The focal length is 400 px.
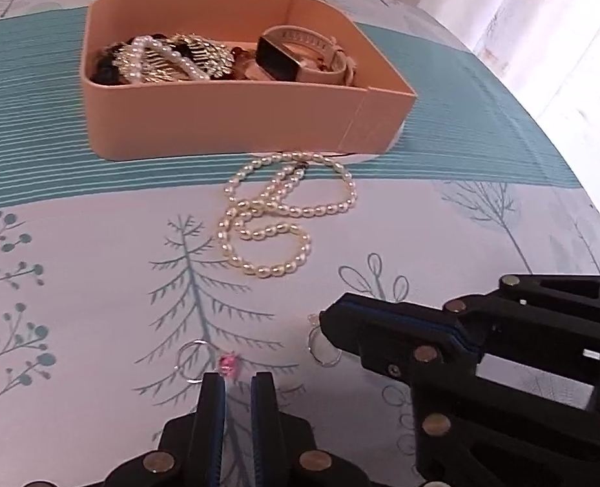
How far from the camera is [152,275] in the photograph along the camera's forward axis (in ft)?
0.51

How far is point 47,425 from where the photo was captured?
0.11 metres

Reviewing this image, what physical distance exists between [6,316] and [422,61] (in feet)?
1.36

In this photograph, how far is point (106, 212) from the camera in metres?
0.16

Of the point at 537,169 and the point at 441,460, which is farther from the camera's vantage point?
the point at 537,169

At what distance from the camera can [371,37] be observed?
0.37 metres

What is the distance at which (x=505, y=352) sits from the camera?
12.3 centimetres

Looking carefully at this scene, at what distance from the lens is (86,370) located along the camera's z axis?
12.5cm

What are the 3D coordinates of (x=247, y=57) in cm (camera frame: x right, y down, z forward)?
(-3.3, -13.2, 25.8)

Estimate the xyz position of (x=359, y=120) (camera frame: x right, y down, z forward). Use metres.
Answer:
(0.035, -0.069, 0.216)

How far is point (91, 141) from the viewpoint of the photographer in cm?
17.4

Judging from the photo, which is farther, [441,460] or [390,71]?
[390,71]

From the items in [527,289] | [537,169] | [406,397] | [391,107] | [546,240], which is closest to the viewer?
[527,289]

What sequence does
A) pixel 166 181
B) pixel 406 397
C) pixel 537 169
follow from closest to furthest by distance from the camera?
pixel 406 397
pixel 166 181
pixel 537 169

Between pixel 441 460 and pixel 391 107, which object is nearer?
pixel 441 460

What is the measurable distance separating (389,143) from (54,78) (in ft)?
0.71

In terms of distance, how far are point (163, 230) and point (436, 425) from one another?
135 millimetres

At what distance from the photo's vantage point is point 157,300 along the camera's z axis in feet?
0.49

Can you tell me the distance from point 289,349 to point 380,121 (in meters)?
0.14

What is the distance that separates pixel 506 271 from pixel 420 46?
296 millimetres

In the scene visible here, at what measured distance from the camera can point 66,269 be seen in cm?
14.3

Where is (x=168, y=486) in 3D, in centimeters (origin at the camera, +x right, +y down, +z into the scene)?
(-2.6, 5.0, 6.7)

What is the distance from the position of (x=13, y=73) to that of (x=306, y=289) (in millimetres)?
235
